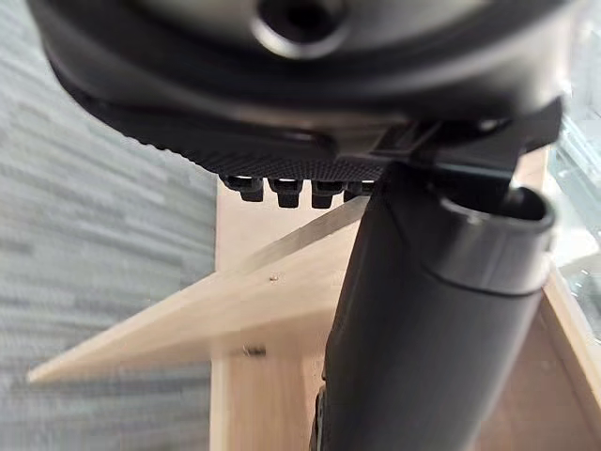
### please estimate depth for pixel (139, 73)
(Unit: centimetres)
4.3 cm

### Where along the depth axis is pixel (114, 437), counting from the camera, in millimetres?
587 mm

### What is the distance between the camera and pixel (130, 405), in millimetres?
633 mm

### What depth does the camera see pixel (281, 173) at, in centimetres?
7.9 cm

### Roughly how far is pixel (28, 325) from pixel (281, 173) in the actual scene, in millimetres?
753 mm

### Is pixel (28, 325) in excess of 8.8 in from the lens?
yes

